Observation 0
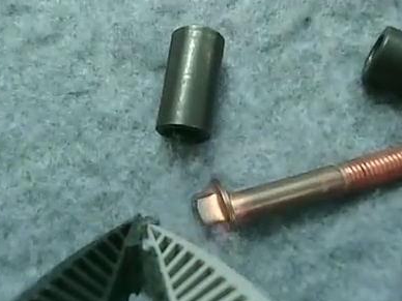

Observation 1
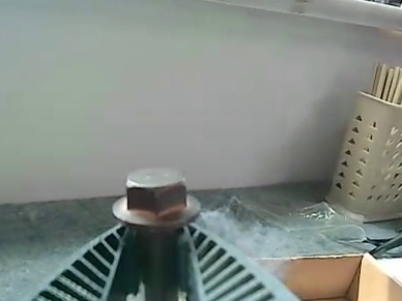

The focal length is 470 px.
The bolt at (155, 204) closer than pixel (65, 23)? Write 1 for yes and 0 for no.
1
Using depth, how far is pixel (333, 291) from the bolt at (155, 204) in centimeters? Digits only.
37.4
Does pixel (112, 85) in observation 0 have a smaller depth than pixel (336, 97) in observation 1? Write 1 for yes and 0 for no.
1
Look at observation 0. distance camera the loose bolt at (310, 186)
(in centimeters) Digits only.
14.2
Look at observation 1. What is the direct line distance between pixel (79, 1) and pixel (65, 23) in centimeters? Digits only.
2.5
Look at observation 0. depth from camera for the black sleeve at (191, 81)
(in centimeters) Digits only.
14.5
